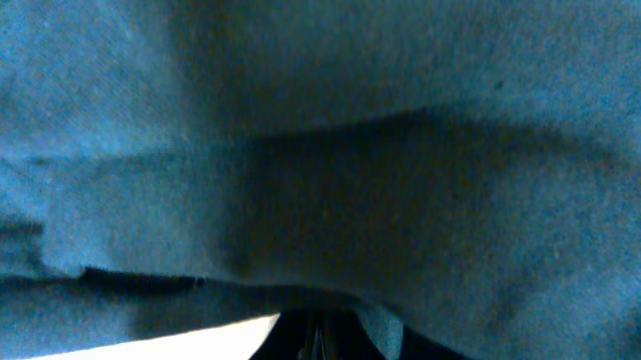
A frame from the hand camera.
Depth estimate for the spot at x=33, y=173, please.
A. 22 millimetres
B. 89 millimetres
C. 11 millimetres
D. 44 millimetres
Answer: B
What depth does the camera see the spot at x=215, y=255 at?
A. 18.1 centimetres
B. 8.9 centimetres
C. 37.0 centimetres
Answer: B
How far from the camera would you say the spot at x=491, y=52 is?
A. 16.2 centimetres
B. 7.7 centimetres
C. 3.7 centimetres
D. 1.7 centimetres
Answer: B
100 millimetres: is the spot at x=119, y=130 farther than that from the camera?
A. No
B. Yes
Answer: A
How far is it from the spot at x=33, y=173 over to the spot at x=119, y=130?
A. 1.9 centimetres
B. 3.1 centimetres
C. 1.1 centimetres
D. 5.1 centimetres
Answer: B
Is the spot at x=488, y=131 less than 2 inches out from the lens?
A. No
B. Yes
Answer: A
